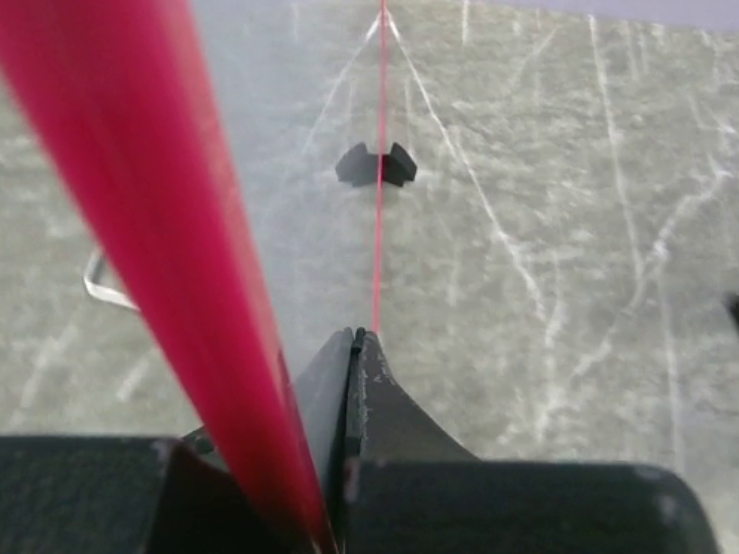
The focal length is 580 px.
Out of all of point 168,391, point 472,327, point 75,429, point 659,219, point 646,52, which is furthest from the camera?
point 646,52

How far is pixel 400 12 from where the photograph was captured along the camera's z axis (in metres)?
0.508

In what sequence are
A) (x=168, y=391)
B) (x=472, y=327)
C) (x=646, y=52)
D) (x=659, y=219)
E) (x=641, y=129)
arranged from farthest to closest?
(x=646, y=52), (x=641, y=129), (x=659, y=219), (x=472, y=327), (x=168, y=391)

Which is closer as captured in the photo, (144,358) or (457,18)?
(144,358)

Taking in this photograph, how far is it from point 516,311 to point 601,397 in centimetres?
8.4

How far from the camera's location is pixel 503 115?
1.630 ft

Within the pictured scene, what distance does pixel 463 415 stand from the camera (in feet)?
1.230

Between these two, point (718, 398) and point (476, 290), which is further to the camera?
point (718, 398)

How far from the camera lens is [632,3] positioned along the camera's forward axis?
600 millimetres

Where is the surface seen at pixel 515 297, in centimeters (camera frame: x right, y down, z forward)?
(10.6, 1.5, 42.4)

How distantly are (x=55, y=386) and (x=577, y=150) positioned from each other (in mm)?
437

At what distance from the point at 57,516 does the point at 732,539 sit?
0.480m

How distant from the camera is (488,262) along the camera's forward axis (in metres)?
0.430

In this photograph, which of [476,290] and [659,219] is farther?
[659,219]

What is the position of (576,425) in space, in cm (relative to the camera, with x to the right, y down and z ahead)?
(14.0, 10.1, 39.7)

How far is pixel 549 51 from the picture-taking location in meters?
0.553

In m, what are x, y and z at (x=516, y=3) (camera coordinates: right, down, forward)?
(0.145, -0.270, 0.565)

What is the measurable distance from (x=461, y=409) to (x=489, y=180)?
18.7 cm

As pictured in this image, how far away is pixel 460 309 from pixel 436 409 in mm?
73

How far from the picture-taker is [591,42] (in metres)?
0.578

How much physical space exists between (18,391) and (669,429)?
42.0cm

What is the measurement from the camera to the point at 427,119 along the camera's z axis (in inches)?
18.40

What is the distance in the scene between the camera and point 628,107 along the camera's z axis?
1.821 feet
